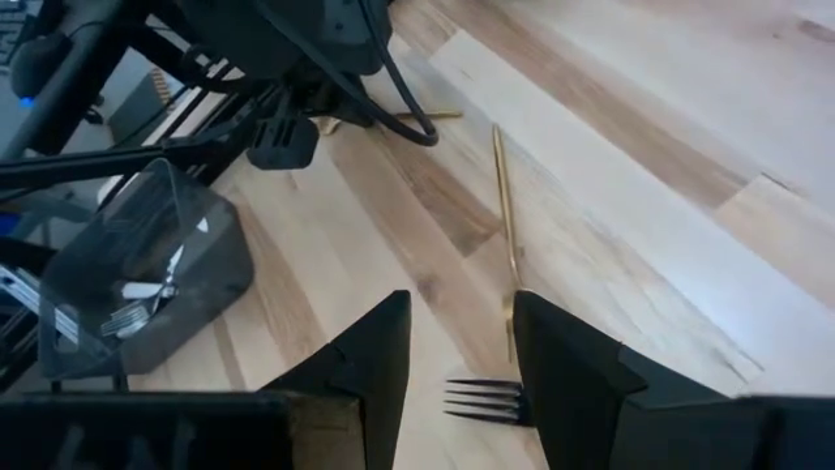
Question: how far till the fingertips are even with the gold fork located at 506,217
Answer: roughly 202 mm

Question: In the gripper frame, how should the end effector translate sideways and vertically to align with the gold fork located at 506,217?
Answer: right by 49 mm; down by 40 mm

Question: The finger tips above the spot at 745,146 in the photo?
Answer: no

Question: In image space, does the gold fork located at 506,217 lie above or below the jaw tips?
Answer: above

